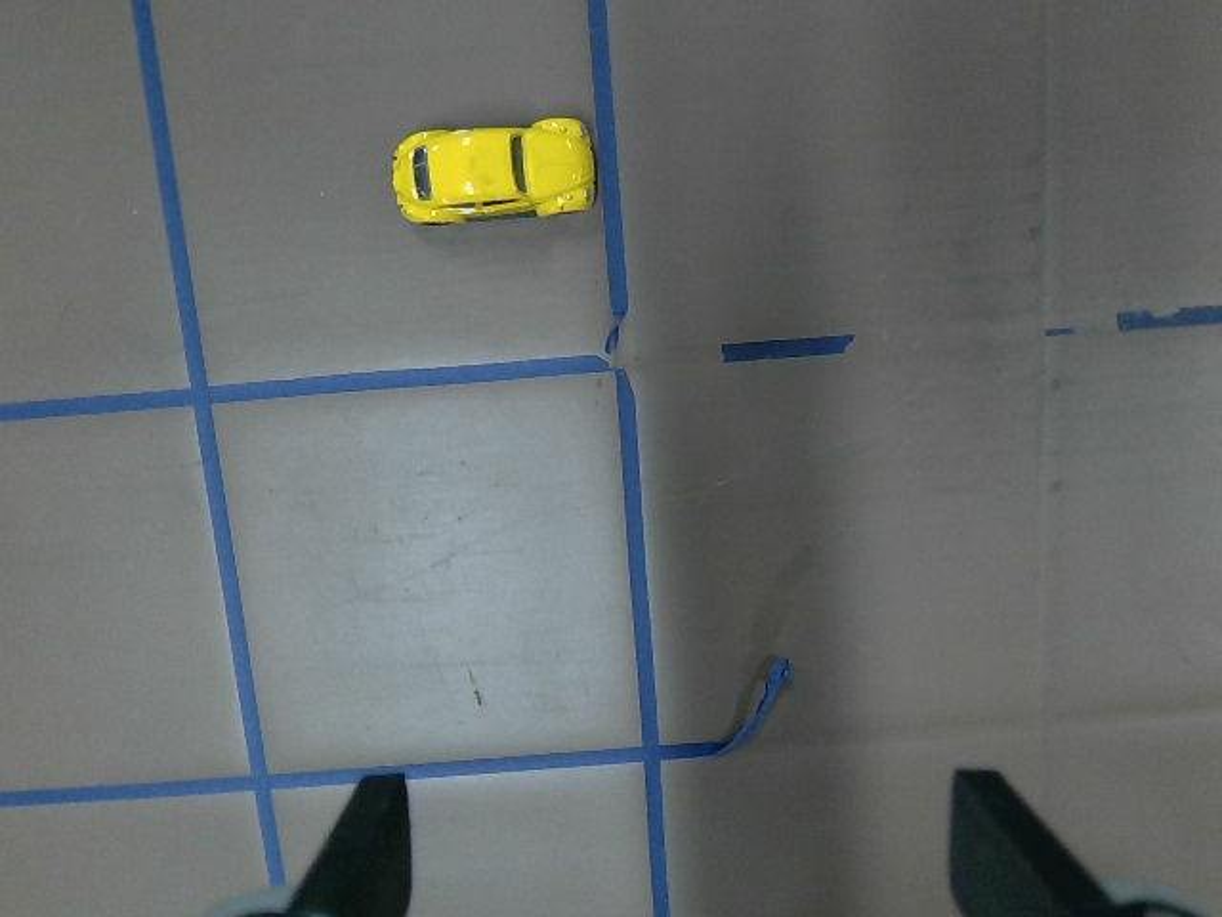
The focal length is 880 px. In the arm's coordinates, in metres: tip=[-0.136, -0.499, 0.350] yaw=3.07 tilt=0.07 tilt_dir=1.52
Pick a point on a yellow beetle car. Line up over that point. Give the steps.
Yellow beetle car: pixel (478, 172)
Spot straight below the gripper: (636, 454)
Gap right in the image ≈ -0.081 m
Gap up in the image ≈ 0.152 m
Image right, in the arm's axes = (cos(yaw), sin(yaw)) = (cos(3.07), sin(3.07)) = (-0.997, 0.072)
Image up, in the arm's axes = (-sin(yaw), cos(yaw)) = (-0.072, -0.997)
Move = gap right × image right + gap up × image up = -0.081 × (-0.997, 0.072) + 0.152 × (-0.072, -0.997) = (0.070, -0.157) m
New position = tip + move = (-0.136, -0.499) + (0.070, -0.157) = (-0.066, -0.656) m
Length of the move = √(0.070² + (-0.157)²) = 0.172 m
Lined up before moving (within 0.02 m)? 0.172 ≥ 0.02, so no
